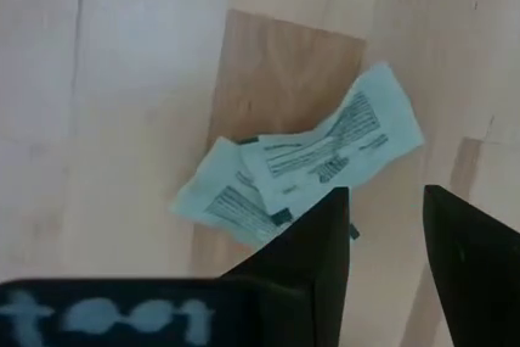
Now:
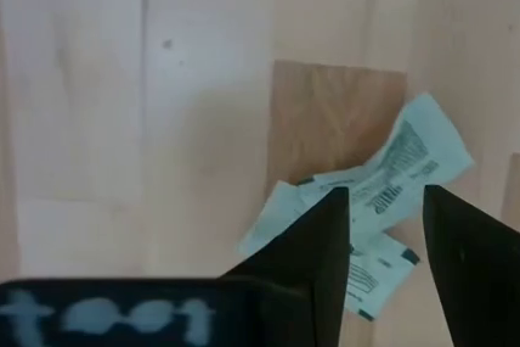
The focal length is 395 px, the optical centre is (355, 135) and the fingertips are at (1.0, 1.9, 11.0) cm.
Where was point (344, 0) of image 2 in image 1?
out of view
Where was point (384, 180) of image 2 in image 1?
[331, 149]
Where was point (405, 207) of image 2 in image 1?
[350, 179]
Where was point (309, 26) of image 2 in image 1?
out of view
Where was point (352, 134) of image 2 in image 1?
[303, 97]
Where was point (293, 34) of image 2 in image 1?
out of view
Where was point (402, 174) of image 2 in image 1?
[351, 145]
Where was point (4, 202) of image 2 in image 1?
out of view
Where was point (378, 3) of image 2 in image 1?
out of view
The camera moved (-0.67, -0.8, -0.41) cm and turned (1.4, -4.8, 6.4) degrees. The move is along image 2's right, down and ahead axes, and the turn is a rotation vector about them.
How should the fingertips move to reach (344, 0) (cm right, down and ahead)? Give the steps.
In image 1: out of view, so can't triangulate
Depth ≈ 13.5 cm
Right of the camera = (x − centre x) × depth / focal length = (344 − 355) × 13.5 / 395 = -0.4 cm
Down from the camera = (y − centre y) × depth / focal length = (0 − 135) × 13.5 / 395 = -4.6 cm
From the fingertips = (right, down, depth) − fingertips = (-0.4, -4.6, 13.5) − (1.0, 1.9, 11.0) = (-1.4, -6.5, 2.5) cm
Between the fingers? no
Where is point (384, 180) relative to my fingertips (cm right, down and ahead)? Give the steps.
In image 1: (331, 149)
Lens distortion: small
Corrected for the turn = (331, 149) rotated by (-1.4, 4.8, -6.4) degrees = (366, 159)
Shift in y = 159 − 180 = -21 px
Pixels from centre = 159 − 135 = 24 px
Depth = (focal length × move down − pixels from centre × move ahead) / shift = (395 × (-0.8) − 24 × (-0.41)) / (-21) = (-316 − (-9.84)) / (-21) = -306.16 / (-21) = 14.6 cm
Right of the camera = (x − centre x) × depth / focal length = (384 − 355) × 14.6 / 395 = 1.1 cm
Down from the camera = (y − centre y) × depth / focal length = (180 − 135) × 14.6 / 395 = 1.7 cm
From the fingertips = (right, down, depth) − fingertips = (1.1, 1.7, 14.6) − (1.0, 1.9, 11.0) = (0.1, -0.2, 3.6) cm
Between the fingers? no
